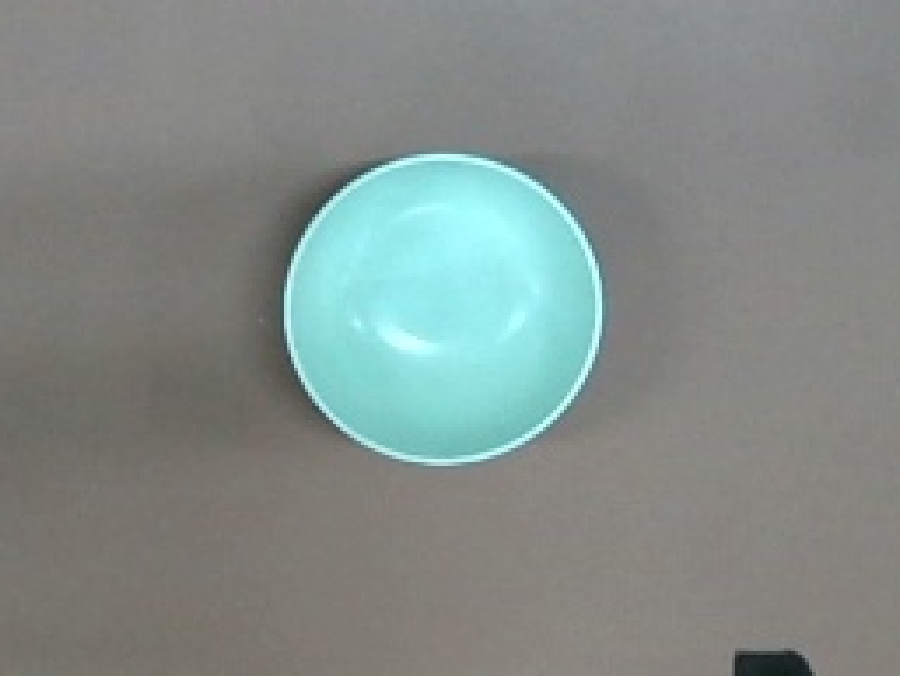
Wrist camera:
<question>Set the gripper width for the green bowl: how wide is it? (in centimeters) Leave out the unit.</question>
<answer>13.9</answer>
